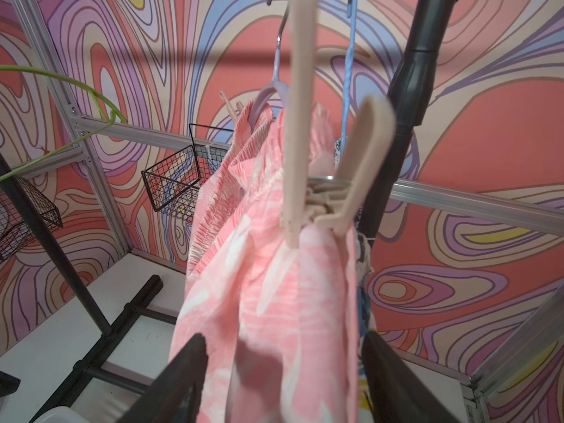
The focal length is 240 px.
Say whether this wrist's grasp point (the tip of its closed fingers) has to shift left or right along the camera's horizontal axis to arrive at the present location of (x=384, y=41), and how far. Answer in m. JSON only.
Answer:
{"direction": "right", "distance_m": 0.161}

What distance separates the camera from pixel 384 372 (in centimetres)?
7.8

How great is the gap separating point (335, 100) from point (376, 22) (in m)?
0.120

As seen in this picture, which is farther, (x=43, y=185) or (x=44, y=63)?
(x=43, y=185)

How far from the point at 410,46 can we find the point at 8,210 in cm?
91.5

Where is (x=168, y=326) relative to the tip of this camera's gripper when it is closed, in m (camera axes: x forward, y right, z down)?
(0.594, -0.331, 0.260)

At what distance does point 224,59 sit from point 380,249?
1.682ft

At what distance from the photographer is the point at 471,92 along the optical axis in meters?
0.360

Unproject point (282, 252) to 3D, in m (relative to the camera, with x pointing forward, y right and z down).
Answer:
(0.098, 0.000, 0.016)

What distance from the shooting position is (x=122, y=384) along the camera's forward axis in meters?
0.559

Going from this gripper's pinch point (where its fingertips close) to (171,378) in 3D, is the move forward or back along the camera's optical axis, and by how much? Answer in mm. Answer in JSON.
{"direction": "back", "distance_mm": 26}

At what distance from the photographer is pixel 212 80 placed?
51.7 centimetres

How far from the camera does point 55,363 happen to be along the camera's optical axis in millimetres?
602

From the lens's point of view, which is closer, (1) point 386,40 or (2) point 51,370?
(1) point 386,40

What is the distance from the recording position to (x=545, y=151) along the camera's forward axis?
0.357 m

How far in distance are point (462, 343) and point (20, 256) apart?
1.191m

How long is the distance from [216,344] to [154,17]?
2.051 feet

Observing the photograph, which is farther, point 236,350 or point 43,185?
point 43,185

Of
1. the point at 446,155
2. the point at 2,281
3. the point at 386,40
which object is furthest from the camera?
the point at 2,281

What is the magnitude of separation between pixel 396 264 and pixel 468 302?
16.9 cm

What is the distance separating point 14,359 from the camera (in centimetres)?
60.7

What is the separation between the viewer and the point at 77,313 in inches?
27.91

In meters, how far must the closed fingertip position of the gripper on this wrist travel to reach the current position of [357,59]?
0.439

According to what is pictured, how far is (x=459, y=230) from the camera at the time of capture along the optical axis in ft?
1.502

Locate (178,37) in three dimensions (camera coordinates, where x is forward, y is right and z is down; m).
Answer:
(0.496, -0.216, -0.340)

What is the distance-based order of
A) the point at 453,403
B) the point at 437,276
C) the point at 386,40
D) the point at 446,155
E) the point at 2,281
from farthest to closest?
the point at 2,281 → the point at 453,403 → the point at 437,276 → the point at 446,155 → the point at 386,40

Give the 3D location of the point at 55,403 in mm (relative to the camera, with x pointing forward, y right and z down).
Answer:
(515, -491, 390)
